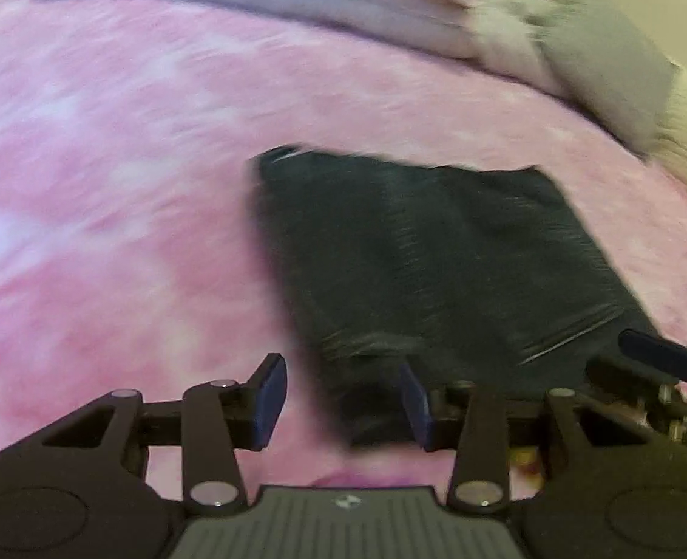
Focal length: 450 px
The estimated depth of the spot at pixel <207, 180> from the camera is 30.6cm.
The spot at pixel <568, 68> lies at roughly 84.4cm from the camera.
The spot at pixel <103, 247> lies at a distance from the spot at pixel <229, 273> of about 7.6cm.
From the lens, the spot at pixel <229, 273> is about 25.6cm away.
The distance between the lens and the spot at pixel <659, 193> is 75.0cm.
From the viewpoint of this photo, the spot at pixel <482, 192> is 34.1cm away.
